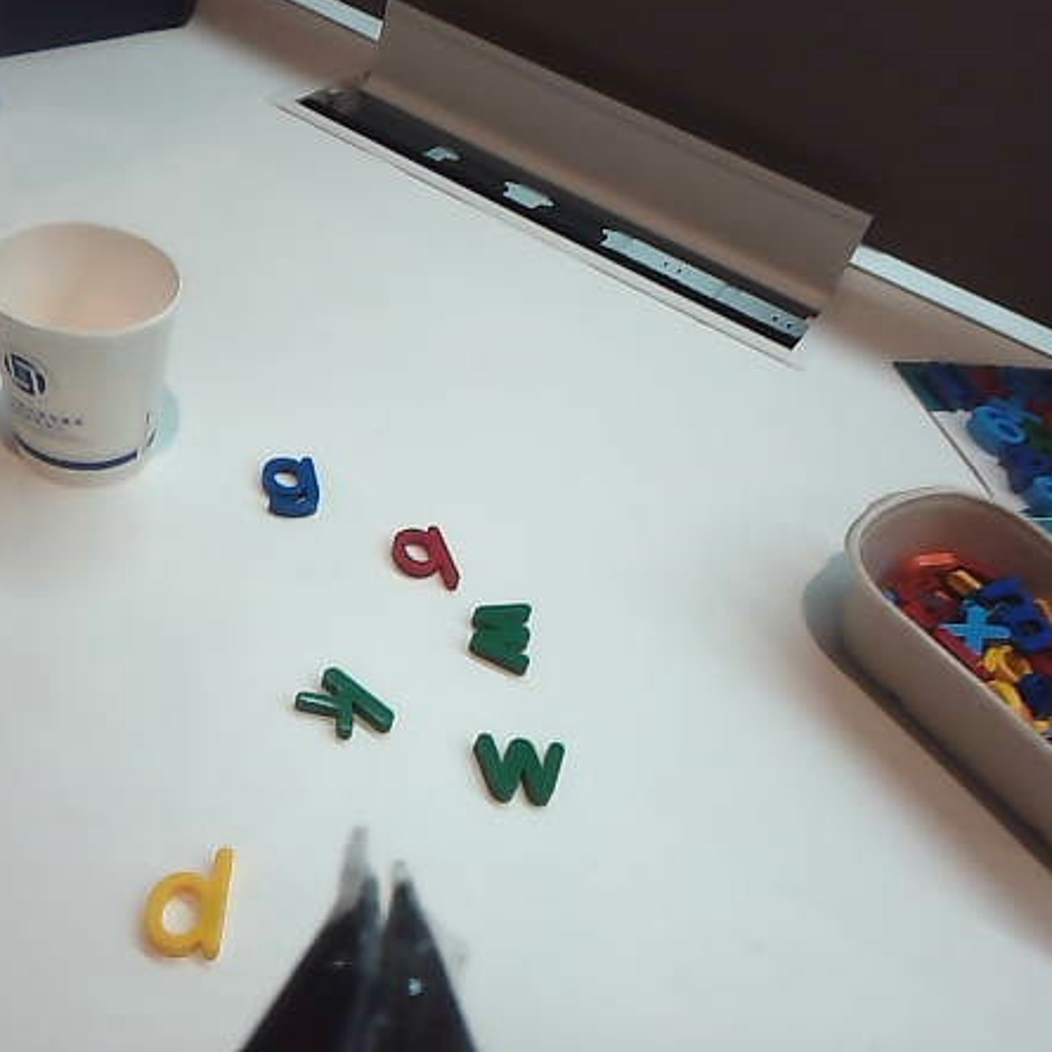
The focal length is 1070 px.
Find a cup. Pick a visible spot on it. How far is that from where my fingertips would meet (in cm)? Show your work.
Where the fingertips would meet: pixel (379, 899), depth ≈ 9.6 cm
Cup: pixel (79, 355), depth ≈ 38.0 cm
Forward = object depth - fingertip depth = 38.0 - 9.6 = 28.4 cm
Right of the fingertips ≈ -13.2 cm
Down from the fingertips ≈ -8.1 cm
Straight-line distance = √(forward² + right² + down²) = √(28.4² + (-13.2)² + (-8.1)²) = 32.3 cm
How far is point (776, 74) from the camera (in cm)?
68.1
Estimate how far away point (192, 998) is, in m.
0.303
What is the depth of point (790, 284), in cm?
69.3
